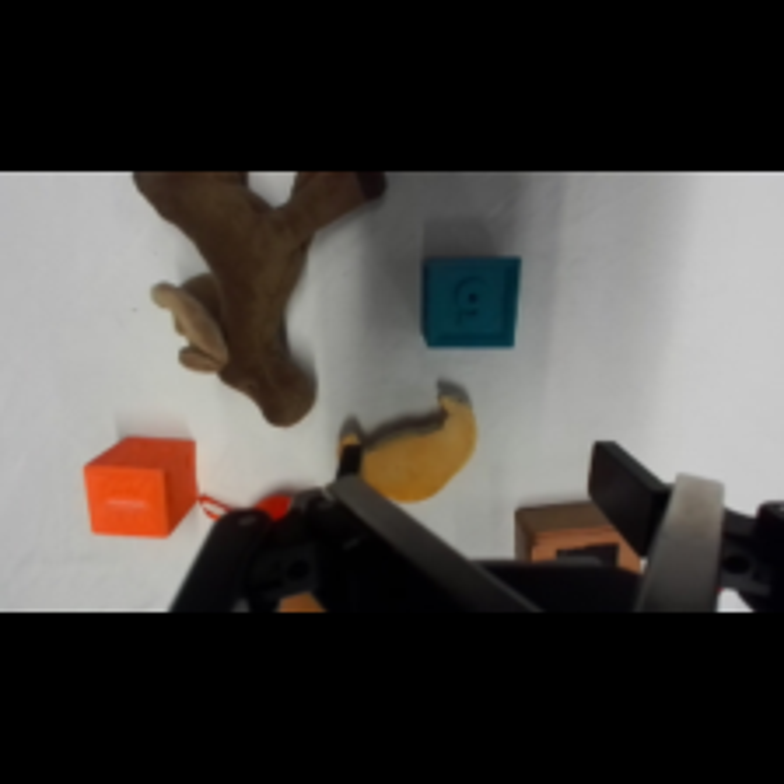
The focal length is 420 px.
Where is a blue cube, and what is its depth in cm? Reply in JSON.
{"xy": [470, 302], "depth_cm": 26.7}
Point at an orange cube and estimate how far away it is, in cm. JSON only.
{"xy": [141, 484], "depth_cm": 29.6}
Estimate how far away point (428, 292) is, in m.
0.27
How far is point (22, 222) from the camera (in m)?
0.29
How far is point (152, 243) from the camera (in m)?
0.30
